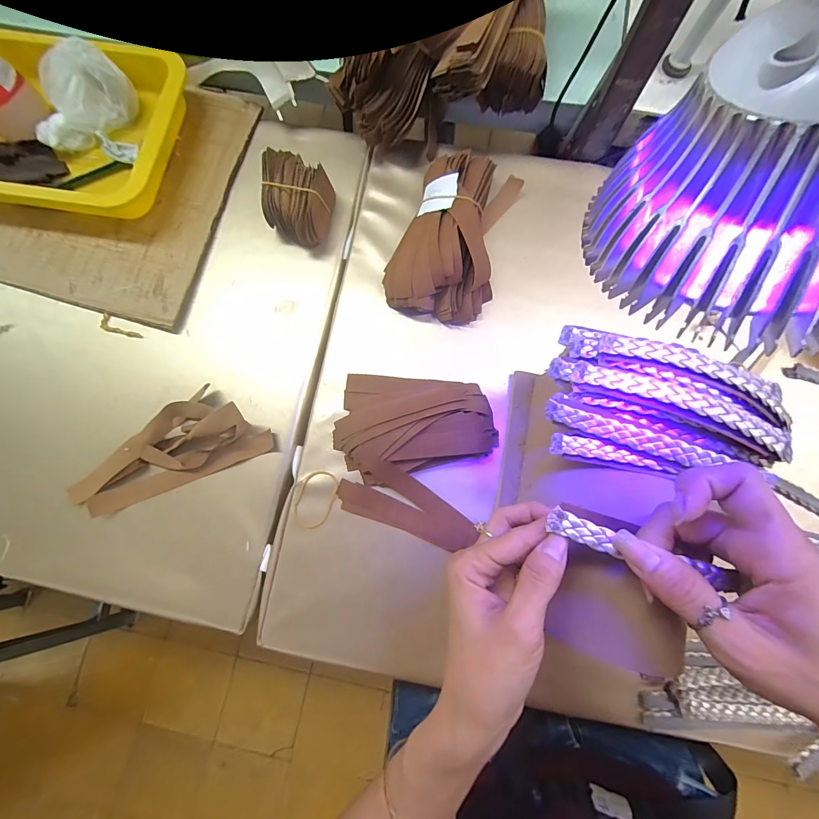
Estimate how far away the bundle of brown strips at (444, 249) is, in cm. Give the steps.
Opposite edges: (477, 154), (431, 316)
Actual span ≈ 16.3 cm
Span in the image = √((477 − 431)² + (316 − 154)²) = 168 px
Focal length ≈ 370 px
Distance = focal length × actual span ÷ span in the image = 370 × 16.3 ÷ 168 = 35.9 cm
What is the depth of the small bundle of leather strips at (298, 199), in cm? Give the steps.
Opposite edges: (298, 154), (298, 246)
Actual span ≈ 9.2 cm
Span in the image = 246 − 154 = 92 px
Distance = focal length × actual span ÷ span in the image = 370 × 9.2 ÷ 92 = 37.0 cm
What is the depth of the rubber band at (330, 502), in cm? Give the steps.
Opposite edges: (316, 470), (316, 529)
Actual span ≈ 5.3 cm
Span in the image = 529 − 470 = 59 px
Distance = focal length × actual span ÷ span in the image = 370 × 5.3 ÷ 59 = 33.2 cm
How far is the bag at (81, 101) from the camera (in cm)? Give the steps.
Opposite edges: (80, 38), (80, 152)
Actual span ≈ 12.0 cm
Span in the image = 152 − 38 = 114 px
Distance = focal length × actual span ÷ span in the image = 370 × 12.0 ÷ 114 = 38.9 cm
